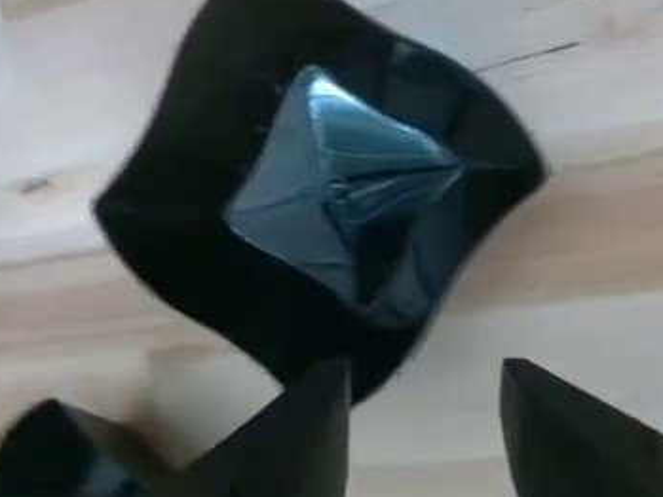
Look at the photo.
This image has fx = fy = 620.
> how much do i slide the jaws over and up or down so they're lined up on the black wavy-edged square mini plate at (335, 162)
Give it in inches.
Move 1 inch left and 1 inch up to align with the black wavy-edged square mini plate.
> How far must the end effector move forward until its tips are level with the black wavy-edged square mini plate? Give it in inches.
Approximately 3 inches.
